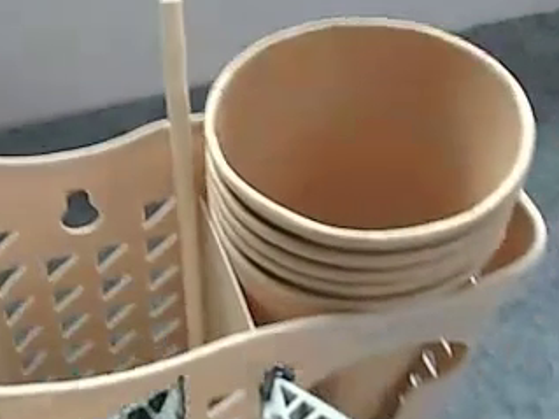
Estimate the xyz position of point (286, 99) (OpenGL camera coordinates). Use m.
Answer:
(0.002, 0.030, -0.219)

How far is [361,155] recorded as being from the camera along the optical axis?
236 mm

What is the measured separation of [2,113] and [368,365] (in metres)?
0.300

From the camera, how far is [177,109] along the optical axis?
0.216 meters

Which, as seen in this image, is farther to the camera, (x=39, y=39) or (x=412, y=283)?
(x=39, y=39)

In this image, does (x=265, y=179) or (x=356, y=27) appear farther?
(x=265, y=179)

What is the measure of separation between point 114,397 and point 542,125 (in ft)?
1.189

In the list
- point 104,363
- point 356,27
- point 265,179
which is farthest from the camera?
point 104,363

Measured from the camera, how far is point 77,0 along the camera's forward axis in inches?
16.29

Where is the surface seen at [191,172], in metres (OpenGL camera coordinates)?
(-0.026, 0.011, -0.231)

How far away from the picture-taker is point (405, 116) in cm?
22.3

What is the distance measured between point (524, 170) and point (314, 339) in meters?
0.060

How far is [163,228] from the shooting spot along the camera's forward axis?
0.818 ft

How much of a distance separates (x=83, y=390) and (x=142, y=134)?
79mm

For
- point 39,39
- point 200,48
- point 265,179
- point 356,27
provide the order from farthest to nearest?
point 200,48 → point 39,39 → point 265,179 → point 356,27

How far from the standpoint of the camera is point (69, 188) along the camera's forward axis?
22.7 centimetres

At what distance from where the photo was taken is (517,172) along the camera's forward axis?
17.6 cm

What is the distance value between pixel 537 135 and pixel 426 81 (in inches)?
10.88

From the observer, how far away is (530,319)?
375 mm

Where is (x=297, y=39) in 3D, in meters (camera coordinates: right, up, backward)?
(0.004, 0.043, -0.208)

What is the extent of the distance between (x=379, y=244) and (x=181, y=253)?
0.100 metres

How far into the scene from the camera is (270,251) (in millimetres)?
177
